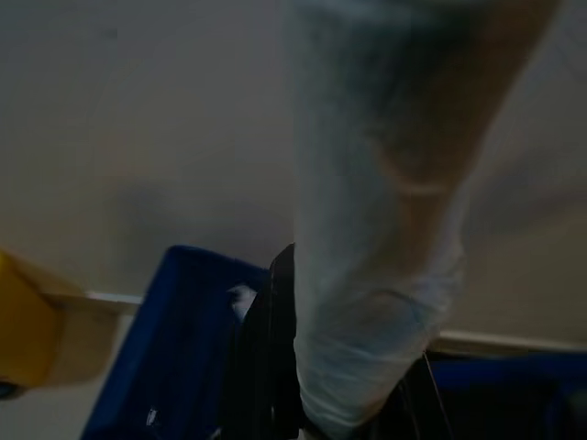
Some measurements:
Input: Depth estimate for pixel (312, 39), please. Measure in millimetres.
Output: 46
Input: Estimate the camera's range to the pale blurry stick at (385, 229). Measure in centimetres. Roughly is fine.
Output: 5
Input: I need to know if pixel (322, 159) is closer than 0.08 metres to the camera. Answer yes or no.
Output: yes
